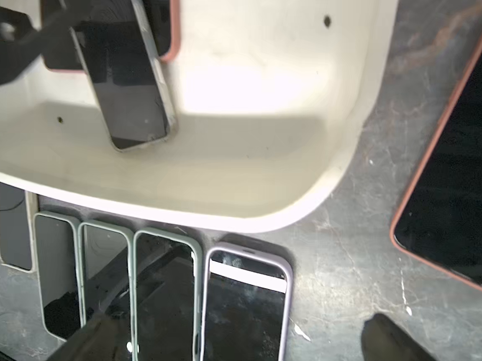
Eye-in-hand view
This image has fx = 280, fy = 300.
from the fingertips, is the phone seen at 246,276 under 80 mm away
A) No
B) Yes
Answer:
A)
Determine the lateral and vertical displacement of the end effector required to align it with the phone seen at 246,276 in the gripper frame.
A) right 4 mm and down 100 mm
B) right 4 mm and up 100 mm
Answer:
A)
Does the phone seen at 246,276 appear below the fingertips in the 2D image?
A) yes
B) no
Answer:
B)
